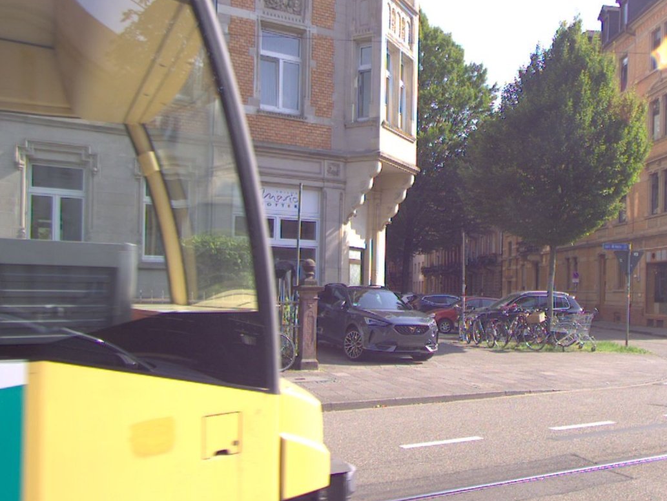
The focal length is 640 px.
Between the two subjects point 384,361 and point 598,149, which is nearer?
point 384,361

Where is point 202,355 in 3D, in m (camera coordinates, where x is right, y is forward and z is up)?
(-0.48, 2.43, -0.38)

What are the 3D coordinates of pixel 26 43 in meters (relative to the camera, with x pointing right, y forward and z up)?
(-0.89, 1.99, 0.58)

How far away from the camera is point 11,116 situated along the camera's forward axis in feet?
6.38

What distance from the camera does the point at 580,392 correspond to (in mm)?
10030

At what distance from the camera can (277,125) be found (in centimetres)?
385

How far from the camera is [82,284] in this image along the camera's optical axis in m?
2.11

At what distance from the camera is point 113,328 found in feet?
7.31

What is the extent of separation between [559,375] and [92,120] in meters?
11.5

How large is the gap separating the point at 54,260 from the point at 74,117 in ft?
1.33

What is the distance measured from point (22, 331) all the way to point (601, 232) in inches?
1495

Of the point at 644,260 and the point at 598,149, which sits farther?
the point at 644,260

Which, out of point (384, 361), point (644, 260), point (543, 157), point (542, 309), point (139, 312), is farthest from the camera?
point (644, 260)

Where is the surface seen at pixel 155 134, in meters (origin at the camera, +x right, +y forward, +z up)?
(-1.14, 4.31, 0.72)

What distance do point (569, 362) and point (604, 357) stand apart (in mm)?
1909

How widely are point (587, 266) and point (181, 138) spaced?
3752 cm

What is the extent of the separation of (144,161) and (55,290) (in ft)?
8.31

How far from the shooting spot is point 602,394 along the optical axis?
968 centimetres

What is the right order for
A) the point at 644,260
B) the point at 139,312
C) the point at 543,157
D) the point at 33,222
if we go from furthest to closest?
the point at 644,260, the point at 543,157, the point at 139,312, the point at 33,222

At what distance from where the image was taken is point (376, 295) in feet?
8.92

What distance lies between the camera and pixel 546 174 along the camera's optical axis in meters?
16.5

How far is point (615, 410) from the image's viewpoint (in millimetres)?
8202

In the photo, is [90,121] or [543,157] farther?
[543,157]
